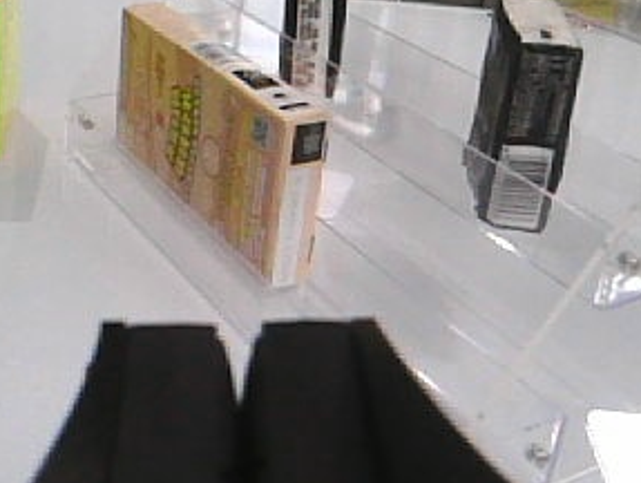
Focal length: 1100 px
How much distance separates the camera from the spot at pixel (494, 309), in m?
0.511
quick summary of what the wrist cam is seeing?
A black two-fingered gripper is in front of a clear plastic rack holding an orange-yellow box, with a couple of black boxes further back.
Could you figure out which of the tan box located at (219, 141) and the point located at (523, 112) is farther away?
tan box
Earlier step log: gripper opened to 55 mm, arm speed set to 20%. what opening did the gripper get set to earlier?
55 mm
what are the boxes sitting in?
A clear plastic display rack
